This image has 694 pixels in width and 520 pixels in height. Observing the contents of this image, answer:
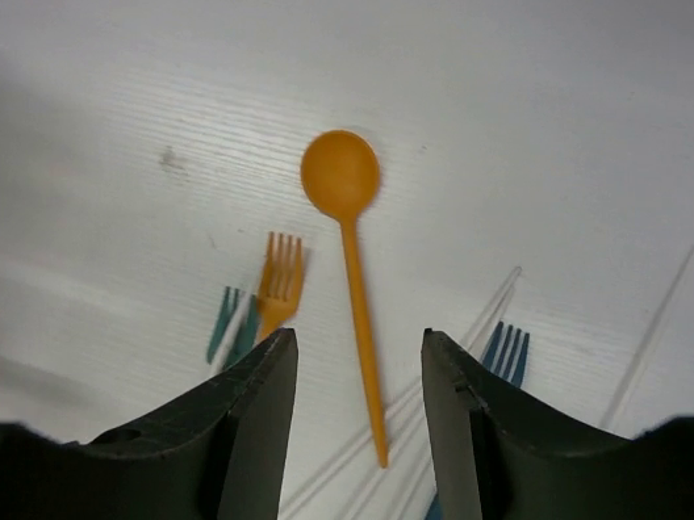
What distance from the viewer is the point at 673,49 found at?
274 mm

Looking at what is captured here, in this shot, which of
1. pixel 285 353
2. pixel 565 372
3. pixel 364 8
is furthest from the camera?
pixel 364 8

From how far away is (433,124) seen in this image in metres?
0.281

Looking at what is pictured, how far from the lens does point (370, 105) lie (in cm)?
28.5

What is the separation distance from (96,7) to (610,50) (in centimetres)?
29.1

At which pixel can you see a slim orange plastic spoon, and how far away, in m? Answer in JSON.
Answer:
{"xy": [342, 180], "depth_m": 0.274}

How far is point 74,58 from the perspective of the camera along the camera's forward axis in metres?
0.301

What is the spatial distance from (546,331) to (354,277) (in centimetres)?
10.5

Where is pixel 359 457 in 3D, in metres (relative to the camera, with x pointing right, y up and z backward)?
(0.007, -0.105, -0.273)

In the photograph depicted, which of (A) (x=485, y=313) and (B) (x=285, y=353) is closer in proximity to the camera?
(B) (x=285, y=353)

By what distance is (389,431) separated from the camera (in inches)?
10.73

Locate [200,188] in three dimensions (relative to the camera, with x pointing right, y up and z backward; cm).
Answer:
(-8.1, 4.0, -29.0)

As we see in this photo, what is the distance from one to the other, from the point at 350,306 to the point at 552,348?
109 millimetres

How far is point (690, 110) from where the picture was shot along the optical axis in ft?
0.888

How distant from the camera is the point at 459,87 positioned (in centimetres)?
28.2

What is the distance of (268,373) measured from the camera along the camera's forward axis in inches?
4.40

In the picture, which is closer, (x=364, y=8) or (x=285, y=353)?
(x=285, y=353)

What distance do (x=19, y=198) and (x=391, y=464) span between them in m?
0.257
